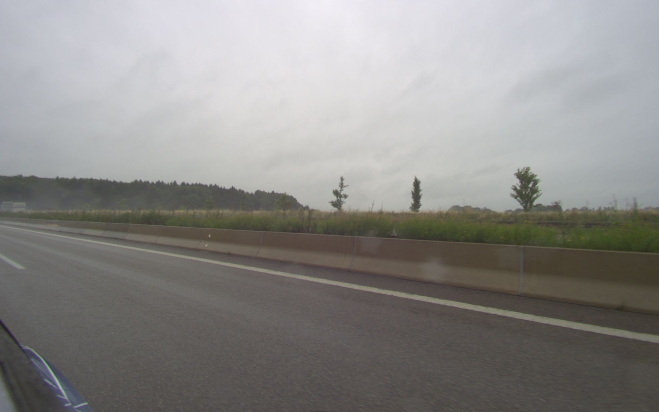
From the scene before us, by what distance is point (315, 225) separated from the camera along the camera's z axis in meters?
9.80

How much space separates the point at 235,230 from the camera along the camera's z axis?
11.7m

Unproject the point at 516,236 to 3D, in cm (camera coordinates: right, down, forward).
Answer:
(355, 56, 631)

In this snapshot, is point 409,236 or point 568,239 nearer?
point 568,239

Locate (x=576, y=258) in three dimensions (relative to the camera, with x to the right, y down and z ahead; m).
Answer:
(3.94, 0.82, 5.36)

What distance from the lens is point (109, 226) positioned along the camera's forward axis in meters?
19.3

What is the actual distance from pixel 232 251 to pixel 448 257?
6.98 meters

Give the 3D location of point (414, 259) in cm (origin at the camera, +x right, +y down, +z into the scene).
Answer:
(185, 108, 704)

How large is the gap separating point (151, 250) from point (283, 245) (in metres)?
6.54

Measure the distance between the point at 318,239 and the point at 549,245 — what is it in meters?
5.07

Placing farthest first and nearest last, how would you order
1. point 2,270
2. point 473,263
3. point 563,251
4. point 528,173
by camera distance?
point 528,173 → point 2,270 → point 473,263 → point 563,251

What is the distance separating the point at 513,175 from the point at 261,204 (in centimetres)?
2472

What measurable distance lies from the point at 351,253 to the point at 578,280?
4.37 meters

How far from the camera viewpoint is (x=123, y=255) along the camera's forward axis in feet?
38.5

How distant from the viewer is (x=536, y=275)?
5.62 m

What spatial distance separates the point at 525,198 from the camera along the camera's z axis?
92.2 ft

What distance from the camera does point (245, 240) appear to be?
35.7 ft

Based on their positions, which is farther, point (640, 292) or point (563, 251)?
point (563, 251)

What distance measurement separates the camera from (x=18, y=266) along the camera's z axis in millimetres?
9543

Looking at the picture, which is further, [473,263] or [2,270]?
[2,270]

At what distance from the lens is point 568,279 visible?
533 centimetres

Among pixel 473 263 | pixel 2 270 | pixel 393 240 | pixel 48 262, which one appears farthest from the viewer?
pixel 48 262

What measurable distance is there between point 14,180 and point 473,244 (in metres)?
6.70
